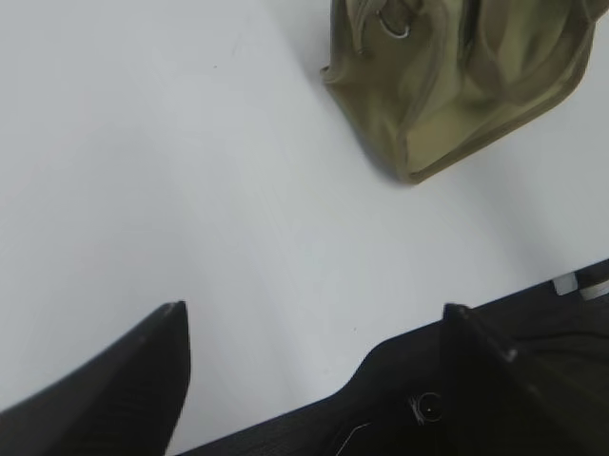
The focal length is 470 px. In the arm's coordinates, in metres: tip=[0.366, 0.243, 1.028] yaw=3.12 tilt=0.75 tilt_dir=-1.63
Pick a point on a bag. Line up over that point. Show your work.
Bag: pixel (434, 78)
Going straight down, the gripper lands at: (296, 382)
Offset right in the picture ~ 0.089 m
Offset up in the picture ~ 0.191 m
Picture right, in the arm's axes = (cos(yaw), sin(yaw)) = (cos(3.12), sin(3.12)) = (-1.000, 0.022)
Picture up, in the arm's axes = (-sin(yaw), cos(yaw)) = (-0.022, -1.000)
Move = offset right * picture right + offset up * picture up = 0.089 * (-1.000, 0.022) + 0.191 * (-0.022, -1.000) = (-0.093, -0.189) m
New position = tip + move = (0.366, 0.243) + (-0.093, -0.189) = (0.273, 0.054) m
Distance to move = sqrt((-0.093)**2 + (-0.189)**2) = 0.211 m
Lined up already (within 0.02 m)? 0.211 >= 0.02, so no
